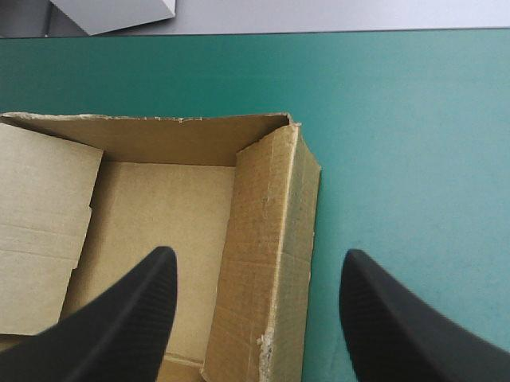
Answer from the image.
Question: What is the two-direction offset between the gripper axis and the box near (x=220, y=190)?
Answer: 3.4 centimeters to the left, then 7.5 centimeters down.

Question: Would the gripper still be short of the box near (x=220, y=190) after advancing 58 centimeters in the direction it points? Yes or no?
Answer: No.

